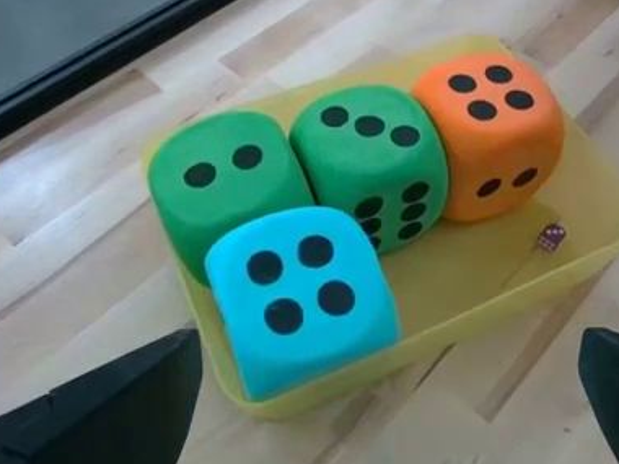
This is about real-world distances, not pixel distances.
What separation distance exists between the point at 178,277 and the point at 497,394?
0.699 feet

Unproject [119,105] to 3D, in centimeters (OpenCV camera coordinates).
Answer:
(-15.2, -10.2, 44.2)

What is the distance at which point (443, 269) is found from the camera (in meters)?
0.341

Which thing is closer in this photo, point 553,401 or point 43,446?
point 43,446

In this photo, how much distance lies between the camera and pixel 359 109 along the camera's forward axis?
1.021ft

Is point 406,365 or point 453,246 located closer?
point 406,365

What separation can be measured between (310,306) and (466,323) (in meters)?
0.107

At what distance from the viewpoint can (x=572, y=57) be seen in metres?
0.445

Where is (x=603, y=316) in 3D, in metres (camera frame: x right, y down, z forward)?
(0.186, 0.053, 0.318)

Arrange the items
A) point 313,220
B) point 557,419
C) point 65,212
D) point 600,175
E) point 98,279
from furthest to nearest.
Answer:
point 65,212 → point 98,279 → point 600,175 → point 557,419 → point 313,220

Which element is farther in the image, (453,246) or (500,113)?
(453,246)

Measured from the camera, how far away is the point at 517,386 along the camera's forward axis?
11.73 inches

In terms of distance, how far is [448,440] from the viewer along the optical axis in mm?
284

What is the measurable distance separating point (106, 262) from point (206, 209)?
12.0cm

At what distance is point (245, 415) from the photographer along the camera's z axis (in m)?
0.300

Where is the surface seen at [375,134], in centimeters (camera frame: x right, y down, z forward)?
(3.8, -5.5, 30.0)

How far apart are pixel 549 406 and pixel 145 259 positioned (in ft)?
0.885

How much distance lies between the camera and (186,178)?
0.290 metres

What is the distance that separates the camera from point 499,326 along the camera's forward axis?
319mm

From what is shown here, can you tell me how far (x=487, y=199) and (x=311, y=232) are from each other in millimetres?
134

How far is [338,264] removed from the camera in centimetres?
24.9

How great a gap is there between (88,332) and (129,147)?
5.98 inches

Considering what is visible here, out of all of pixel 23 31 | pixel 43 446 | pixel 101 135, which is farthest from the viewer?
pixel 23 31
